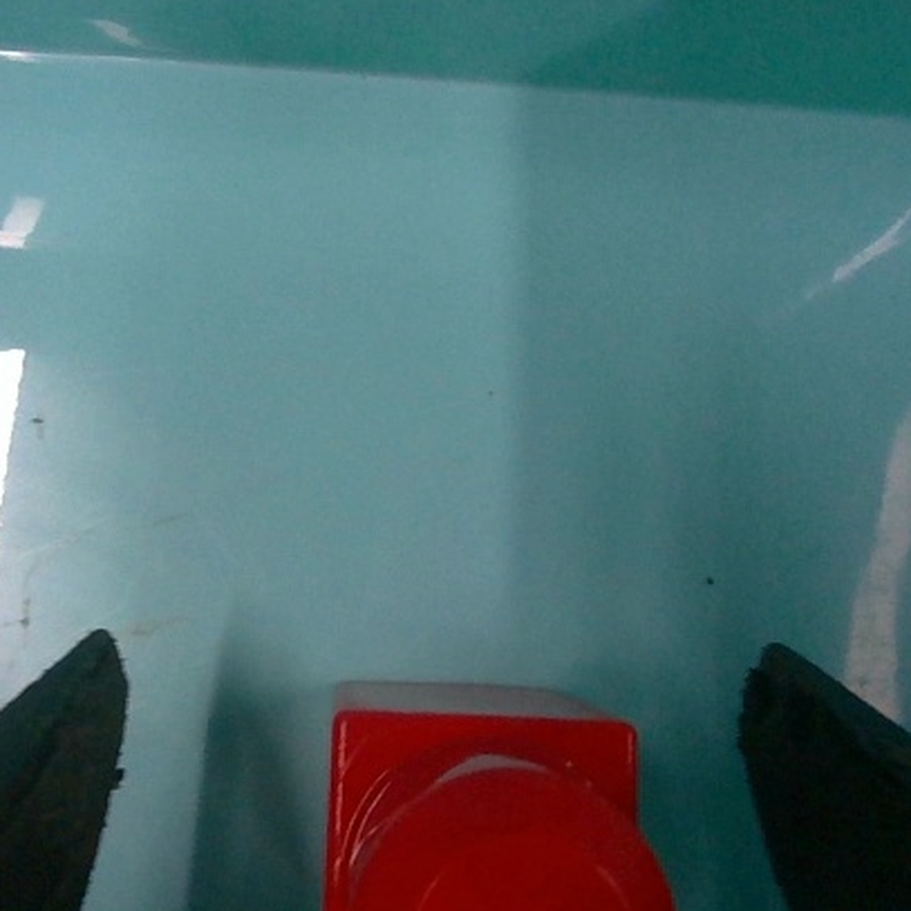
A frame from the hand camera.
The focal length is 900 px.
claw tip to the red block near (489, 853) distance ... 1.2 in.
